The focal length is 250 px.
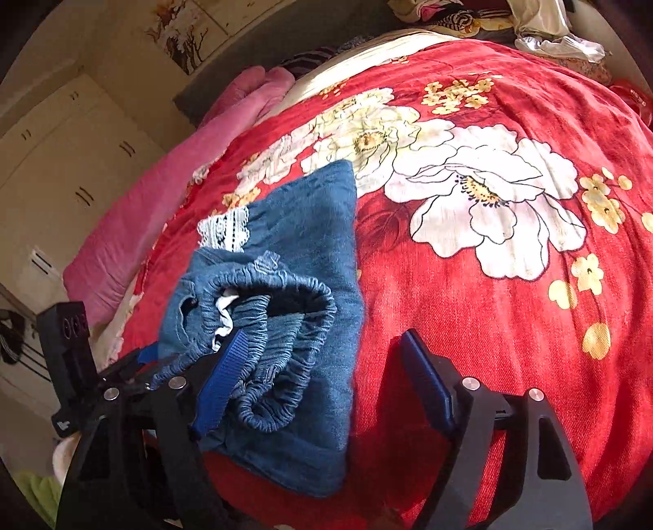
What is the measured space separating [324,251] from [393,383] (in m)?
0.087

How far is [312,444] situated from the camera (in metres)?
0.102

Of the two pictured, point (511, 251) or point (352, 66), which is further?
point (352, 66)

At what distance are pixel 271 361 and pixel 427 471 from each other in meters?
0.092

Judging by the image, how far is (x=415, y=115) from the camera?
22.9 cm

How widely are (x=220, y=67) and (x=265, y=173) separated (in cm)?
216.6

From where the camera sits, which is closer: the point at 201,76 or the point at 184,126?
the point at 201,76

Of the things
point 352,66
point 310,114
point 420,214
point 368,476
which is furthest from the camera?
point 352,66

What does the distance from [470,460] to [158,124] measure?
329.7cm

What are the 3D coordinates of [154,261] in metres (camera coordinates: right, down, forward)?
(-0.389, -0.017, 0.481)

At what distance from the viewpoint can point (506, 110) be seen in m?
0.152

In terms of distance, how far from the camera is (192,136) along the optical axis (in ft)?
2.392

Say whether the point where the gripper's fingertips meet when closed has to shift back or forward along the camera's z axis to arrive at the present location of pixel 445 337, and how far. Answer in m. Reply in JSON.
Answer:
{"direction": "back", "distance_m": 0.023}

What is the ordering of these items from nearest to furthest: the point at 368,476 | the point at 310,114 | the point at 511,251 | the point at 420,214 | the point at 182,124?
1. the point at 368,476
2. the point at 511,251
3. the point at 420,214
4. the point at 310,114
5. the point at 182,124

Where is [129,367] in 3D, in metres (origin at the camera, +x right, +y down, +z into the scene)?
(-0.209, 0.106, 0.192)

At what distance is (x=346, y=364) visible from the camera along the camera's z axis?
119 millimetres

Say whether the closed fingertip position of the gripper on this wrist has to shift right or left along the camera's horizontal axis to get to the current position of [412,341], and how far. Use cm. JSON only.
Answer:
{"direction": "right", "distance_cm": 3.6}

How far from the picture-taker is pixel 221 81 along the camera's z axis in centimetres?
161.0

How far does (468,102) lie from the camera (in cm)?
19.2

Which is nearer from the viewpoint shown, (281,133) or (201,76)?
(281,133)

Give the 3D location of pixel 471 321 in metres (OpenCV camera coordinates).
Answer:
(0.070, 0.025, 0.103)

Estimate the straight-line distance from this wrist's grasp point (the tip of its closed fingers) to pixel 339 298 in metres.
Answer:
0.023

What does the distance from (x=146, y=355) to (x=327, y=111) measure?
0.448 meters

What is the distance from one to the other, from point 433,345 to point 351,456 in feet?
0.223

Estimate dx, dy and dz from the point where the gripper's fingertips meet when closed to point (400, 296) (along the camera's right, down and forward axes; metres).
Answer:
(0.040, -0.021, 0.004)

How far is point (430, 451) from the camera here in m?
0.080

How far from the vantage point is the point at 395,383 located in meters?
0.108
